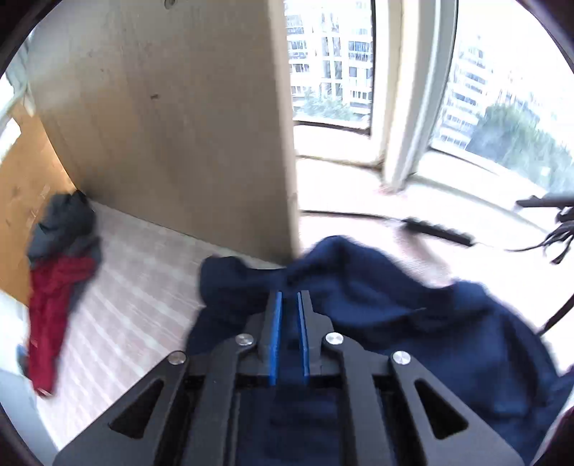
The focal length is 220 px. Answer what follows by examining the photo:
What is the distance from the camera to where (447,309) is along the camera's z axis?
14.7 centimetres

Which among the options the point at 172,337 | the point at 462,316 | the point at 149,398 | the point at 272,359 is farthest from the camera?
the point at 172,337

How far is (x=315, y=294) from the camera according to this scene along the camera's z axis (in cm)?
18.0

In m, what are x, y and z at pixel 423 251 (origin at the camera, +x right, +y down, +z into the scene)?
(0.131, 0.013, 0.182)

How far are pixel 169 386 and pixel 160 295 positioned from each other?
19.0 cm

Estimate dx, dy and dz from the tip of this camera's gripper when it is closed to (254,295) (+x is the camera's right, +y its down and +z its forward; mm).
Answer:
(-28, 12, 51)

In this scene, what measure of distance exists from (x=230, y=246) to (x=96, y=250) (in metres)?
0.244

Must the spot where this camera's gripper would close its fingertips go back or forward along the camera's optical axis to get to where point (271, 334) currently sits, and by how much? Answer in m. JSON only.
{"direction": "back", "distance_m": 0.051}

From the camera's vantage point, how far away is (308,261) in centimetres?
18.3

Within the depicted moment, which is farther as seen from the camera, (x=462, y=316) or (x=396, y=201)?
(x=396, y=201)

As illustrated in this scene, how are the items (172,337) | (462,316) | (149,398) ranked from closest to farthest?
(149,398), (462,316), (172,337)

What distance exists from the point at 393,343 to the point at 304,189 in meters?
0.176

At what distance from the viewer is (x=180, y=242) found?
232mm

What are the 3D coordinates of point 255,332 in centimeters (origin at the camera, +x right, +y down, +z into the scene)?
(-1.2, 3.7, 8.0)

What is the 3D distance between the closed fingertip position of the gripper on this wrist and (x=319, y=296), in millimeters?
58

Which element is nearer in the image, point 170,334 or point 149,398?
point 149,398

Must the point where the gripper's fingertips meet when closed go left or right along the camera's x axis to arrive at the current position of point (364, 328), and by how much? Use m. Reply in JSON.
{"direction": "right", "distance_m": 0.062}

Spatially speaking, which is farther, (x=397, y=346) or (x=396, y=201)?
(x=396, y=201)

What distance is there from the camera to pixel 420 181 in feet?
0.689

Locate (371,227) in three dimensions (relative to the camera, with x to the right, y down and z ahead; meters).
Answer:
(0.082, -0.010, 0.202)

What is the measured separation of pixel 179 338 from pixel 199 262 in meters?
0.082

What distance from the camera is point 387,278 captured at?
0.175 metres

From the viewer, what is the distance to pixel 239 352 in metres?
0.066

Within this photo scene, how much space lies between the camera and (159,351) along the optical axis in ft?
0.582

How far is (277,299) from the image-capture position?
104 mm

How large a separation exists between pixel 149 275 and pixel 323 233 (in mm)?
201

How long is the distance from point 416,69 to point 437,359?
0.227m
